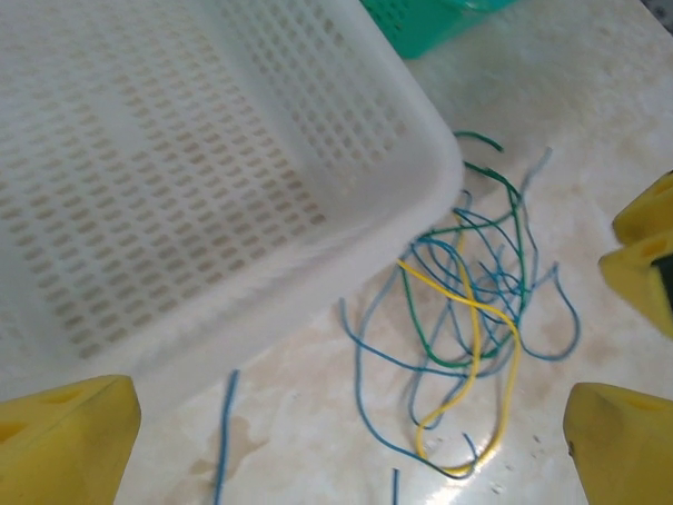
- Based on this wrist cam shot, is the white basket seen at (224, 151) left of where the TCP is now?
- Yes.
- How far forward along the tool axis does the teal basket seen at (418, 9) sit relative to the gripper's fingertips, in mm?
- 273 mm.
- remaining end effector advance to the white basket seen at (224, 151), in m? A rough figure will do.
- 0.22 m.
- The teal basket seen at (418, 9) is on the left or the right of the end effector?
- Right.
